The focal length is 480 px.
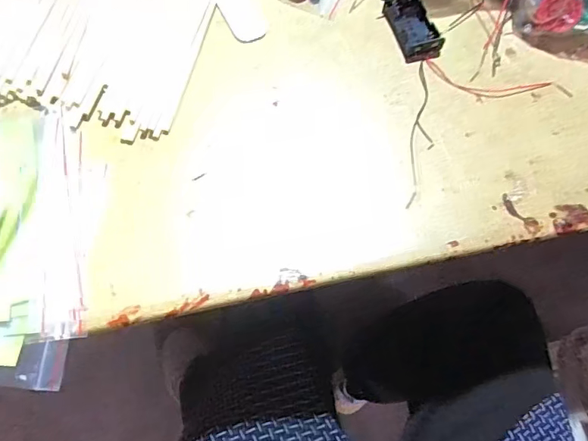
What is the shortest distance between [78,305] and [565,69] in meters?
0.423

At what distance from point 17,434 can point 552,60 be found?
108.0cm

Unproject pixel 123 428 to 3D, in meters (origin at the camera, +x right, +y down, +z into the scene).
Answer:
(-0.341, 0.415, 0.947)

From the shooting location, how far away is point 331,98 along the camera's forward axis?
38.6 centimetres

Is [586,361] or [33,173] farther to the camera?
[586,361]

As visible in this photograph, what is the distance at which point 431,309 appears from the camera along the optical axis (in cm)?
78.1

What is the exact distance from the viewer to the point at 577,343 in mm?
749

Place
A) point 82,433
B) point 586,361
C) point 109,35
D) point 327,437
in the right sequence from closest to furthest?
point 109,35
point 327,437
point 586,361
point 82,433

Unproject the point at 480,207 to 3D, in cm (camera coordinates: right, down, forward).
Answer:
(13.6, -0.9, 36.1)

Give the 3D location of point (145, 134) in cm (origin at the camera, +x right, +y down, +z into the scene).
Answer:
(-11.4, -6.6, 36.1)

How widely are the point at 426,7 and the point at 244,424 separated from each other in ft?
1.359

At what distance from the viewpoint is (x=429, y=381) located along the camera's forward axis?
2.562ft

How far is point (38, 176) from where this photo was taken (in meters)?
0.329

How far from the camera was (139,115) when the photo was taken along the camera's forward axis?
1.194ft

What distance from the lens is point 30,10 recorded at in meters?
0.379

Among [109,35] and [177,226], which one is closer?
[177,226]

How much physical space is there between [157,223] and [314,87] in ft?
0.546

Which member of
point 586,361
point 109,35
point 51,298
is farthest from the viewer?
point 586,361

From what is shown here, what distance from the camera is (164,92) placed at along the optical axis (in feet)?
1.232

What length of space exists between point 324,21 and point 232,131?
137mm

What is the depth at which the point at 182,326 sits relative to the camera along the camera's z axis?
98.8 centimetres

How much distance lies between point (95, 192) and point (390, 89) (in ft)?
0.792
